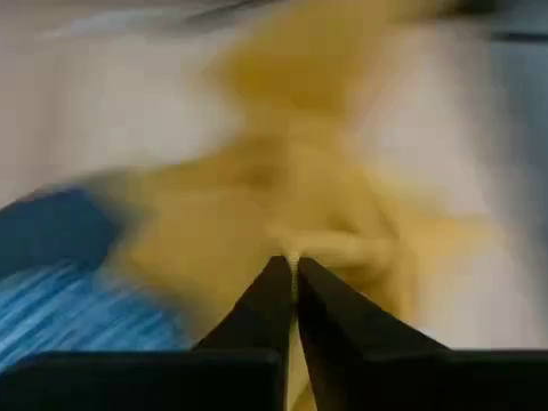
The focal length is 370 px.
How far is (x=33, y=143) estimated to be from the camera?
319mm

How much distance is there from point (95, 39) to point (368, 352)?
0.409m

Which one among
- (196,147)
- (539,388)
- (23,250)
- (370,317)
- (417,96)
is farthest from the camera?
(417,96)

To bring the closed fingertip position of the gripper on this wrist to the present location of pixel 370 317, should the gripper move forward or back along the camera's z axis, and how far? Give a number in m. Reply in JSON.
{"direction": "back", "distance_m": 0.041}

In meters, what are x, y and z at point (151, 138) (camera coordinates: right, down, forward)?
(-0.115, -0.062, 0.340)

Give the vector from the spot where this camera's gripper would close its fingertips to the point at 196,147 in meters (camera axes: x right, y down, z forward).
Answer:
(-0.077, -0.073, 0.235)

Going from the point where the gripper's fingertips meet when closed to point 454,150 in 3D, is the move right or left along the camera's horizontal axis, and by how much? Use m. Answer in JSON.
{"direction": "right", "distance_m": 0.182}

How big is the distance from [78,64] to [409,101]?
13.42 inches

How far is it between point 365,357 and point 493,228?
372mm

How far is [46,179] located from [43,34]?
0.158 meters

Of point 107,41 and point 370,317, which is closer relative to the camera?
point 370,317

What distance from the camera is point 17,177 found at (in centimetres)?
30.7

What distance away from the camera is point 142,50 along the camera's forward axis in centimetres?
36.8

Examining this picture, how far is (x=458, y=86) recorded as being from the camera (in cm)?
42.1

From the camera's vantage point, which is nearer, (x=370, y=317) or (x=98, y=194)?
(x=370, y=317)

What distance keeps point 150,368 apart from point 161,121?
1.121ft

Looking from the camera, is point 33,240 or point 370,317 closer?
point 370,317

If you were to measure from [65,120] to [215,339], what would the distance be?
1.123 ft

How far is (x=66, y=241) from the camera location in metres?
0.286

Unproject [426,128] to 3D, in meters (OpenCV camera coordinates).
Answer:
(0.159, -0.081, 0.395)

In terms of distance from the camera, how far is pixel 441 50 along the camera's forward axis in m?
0.433

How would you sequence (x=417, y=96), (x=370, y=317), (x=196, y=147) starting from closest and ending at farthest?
1. (x=370, y=317)
2. (x=196, y=147)
3. (x=417, y=96)

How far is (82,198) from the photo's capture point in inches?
12.00

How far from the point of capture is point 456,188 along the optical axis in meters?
0.376

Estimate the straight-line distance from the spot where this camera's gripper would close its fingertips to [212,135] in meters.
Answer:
0.264

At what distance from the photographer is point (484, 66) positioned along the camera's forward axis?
0.436m

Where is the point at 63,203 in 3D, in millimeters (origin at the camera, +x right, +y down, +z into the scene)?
(-177, -1, 300)
